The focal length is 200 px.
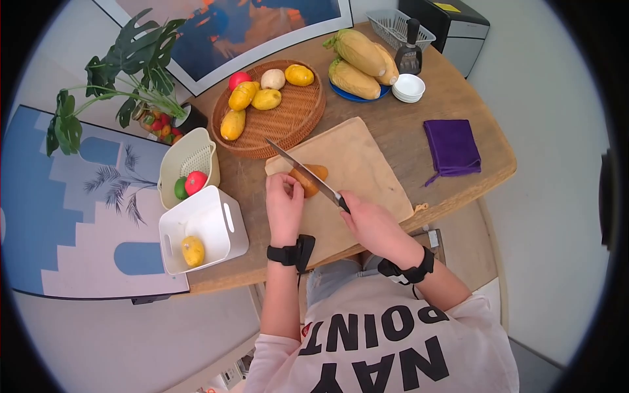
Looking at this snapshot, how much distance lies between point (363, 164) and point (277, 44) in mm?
579

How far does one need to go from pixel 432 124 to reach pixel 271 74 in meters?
0.458

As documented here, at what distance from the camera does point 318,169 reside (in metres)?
0.428

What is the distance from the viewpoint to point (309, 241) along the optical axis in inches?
15.14

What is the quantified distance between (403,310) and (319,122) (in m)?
0.465

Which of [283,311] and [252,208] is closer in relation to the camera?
[283,311]

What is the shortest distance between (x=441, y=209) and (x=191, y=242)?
2.065 feet

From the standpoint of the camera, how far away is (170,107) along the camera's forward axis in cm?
47.9

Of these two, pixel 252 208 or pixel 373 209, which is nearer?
pixel 373 209

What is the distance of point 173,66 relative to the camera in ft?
1.618

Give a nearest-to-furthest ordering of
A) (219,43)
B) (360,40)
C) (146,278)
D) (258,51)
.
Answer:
1. (360,40)
2. (146,278)
3. (219,43)
4. (258,51)

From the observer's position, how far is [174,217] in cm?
48.8

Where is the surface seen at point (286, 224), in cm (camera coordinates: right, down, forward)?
(-3.5, 4.2, 33.5)

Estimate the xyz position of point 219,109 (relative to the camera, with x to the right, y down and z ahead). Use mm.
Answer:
(-290, -296, 568)

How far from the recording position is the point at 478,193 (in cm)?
37.4

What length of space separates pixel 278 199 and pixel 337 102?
13.36 inches

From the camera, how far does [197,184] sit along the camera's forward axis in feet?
1.588

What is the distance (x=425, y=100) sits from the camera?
452 mm

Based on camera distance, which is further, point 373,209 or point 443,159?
point 443,159

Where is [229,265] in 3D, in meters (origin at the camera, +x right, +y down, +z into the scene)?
(-0.203, 0.171, 0.472)

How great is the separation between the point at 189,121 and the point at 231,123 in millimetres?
387

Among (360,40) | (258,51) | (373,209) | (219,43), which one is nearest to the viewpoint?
(373,209)

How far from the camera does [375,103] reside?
0.483 metres
